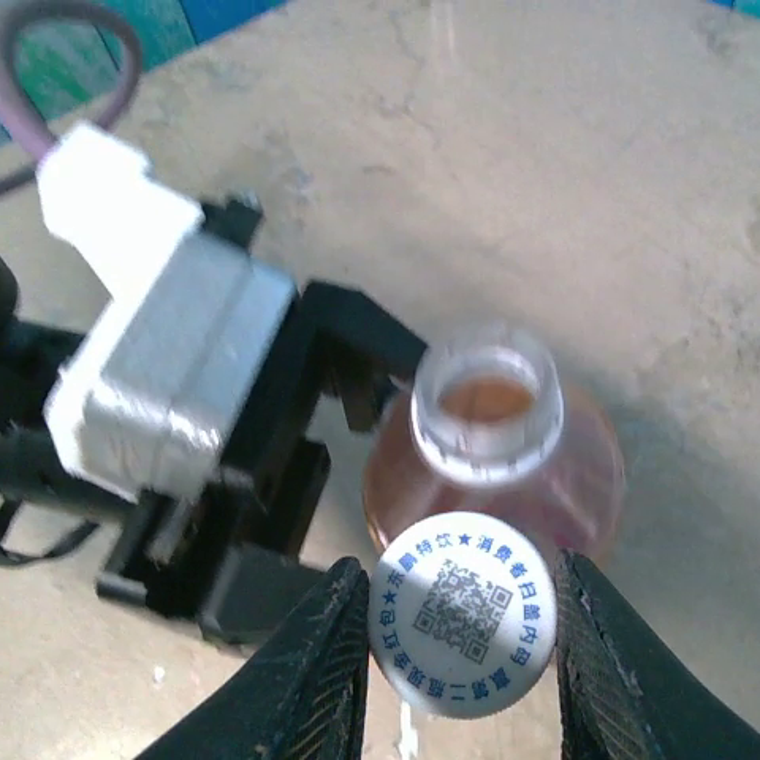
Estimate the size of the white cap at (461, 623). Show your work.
Actual span ≈ 2.8 cm
Edge pixels: (452, 718), (473, 513)
Apparent span = √((473 − 452)² + (718 − 513)²) = 206 px
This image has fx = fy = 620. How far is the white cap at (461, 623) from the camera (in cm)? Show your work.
Distance = focal length × actual span ÷ apparent span = 620 × 2.8 ÷ 206 = 8.4 cm
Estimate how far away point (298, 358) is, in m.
0.168
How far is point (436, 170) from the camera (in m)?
0.430
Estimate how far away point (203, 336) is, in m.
0.107
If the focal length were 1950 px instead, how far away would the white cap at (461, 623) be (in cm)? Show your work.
Distance = focal length × actual span ÷ apparent span = 1950 × 2.8 ÷ 206 = 26.5 cm
